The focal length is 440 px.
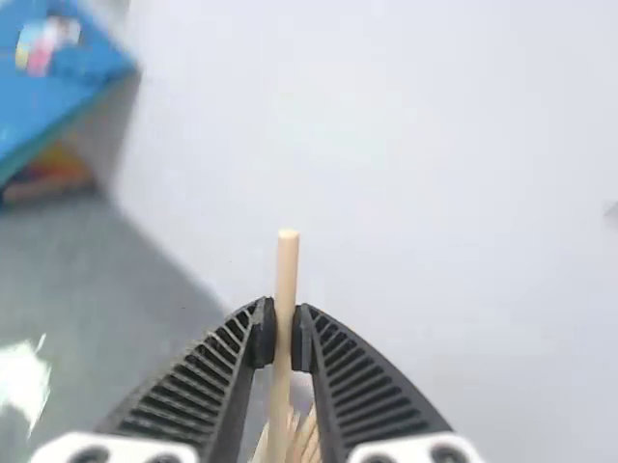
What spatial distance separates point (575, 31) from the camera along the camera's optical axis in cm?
29.1

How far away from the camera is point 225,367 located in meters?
0.098

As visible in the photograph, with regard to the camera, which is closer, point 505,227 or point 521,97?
point 521,97

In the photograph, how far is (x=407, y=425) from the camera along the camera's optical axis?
0.262 feet

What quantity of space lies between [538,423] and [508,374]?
5.6 cm

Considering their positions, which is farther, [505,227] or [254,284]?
[254,284]

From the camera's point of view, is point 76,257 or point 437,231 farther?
point 76,257

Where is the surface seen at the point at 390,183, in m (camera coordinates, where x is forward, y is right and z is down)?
(0.397, 0.078, -0.038)

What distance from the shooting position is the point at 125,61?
18.77 inches

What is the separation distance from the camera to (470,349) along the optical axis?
425 millimetres

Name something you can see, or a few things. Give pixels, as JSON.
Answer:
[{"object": "blue box", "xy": [48, 59]}]

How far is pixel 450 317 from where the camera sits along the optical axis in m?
0.423

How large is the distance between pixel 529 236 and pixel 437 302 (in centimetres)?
10.6

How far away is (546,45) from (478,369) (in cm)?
29.3

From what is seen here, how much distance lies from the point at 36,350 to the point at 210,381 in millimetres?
405

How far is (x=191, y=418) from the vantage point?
83 mm

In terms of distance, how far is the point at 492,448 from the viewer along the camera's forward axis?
1.464ft

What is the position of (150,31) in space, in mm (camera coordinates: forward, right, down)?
(459, -160, -203)
